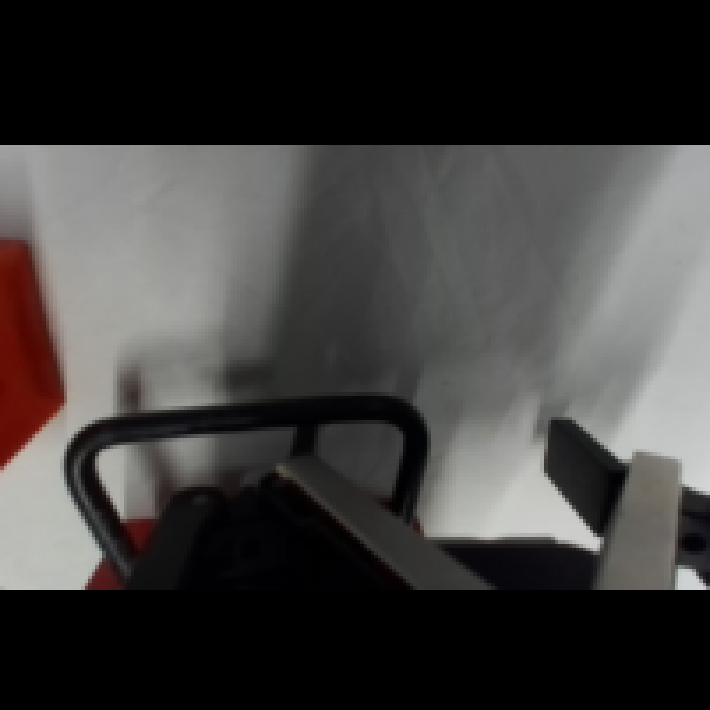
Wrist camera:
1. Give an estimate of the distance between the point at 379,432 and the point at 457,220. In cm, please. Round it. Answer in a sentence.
The 3D distance between the point at 379,432 and the point at 457,220 comes to 8 centimeters.
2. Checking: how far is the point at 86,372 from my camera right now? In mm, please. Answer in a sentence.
The distance from the camera to the point at 86,372 is 140 millimeters.
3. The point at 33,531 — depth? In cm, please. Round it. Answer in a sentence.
The camera sees the point at 33,531 at a depth of 16 centimeters.
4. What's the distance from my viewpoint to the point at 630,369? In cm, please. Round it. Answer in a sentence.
The point at 630,369 is at a depth of 16 centimeters.
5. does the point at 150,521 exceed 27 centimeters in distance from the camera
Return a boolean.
False
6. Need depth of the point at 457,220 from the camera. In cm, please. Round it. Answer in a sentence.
From the lens, the point at 457,220 is about 13 centimeters away.
